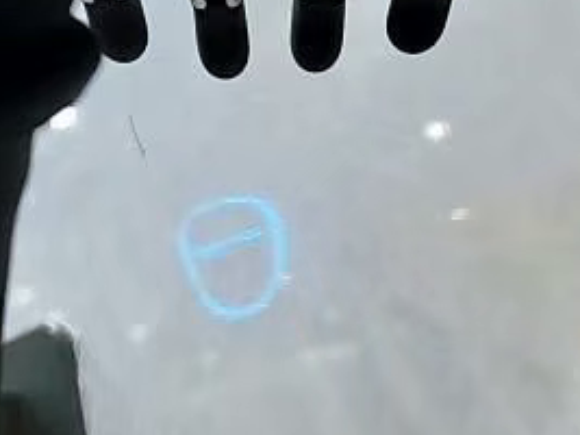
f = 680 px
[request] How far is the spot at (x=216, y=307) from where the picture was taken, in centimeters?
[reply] 28.9
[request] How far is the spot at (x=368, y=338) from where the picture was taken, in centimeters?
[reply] 26.5
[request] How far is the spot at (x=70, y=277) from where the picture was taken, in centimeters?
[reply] 32.0
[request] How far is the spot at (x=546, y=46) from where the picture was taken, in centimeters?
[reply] 29.2
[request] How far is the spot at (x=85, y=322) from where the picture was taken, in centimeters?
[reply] 30.6
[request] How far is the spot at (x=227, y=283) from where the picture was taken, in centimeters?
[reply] 29.2
